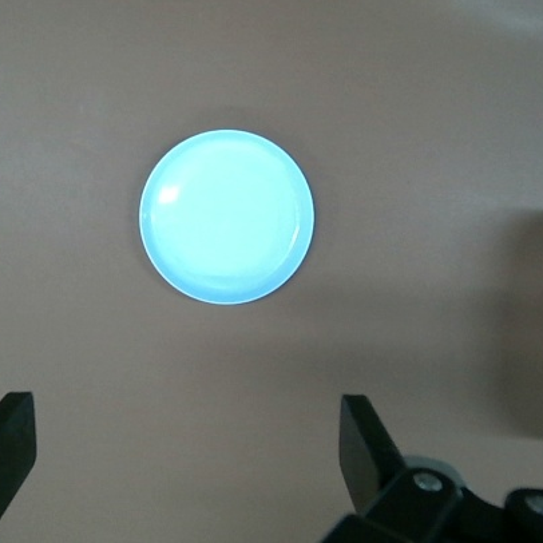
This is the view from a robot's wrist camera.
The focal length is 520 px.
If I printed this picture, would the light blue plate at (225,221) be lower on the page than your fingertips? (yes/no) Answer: no
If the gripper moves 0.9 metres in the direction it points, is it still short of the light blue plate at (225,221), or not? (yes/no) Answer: no
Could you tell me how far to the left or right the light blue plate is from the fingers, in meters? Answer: 0.016 metres to the right
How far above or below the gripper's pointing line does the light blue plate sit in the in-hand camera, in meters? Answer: 0.034 metres up
